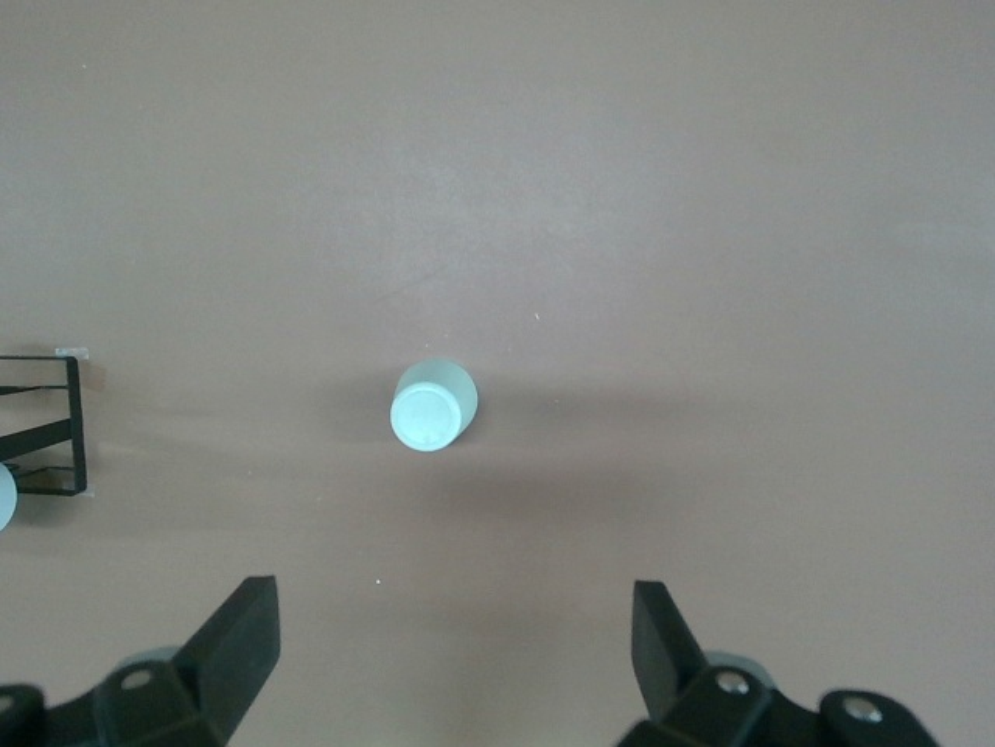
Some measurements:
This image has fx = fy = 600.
sideways offset the sage green cup seen at (432, 410) vs gripper
I need it in millimetres. Number only. Count right as positive.
-40
Say the depth of the sage green cup seen at (432, 410). I need it in millimetres. Number only.
478
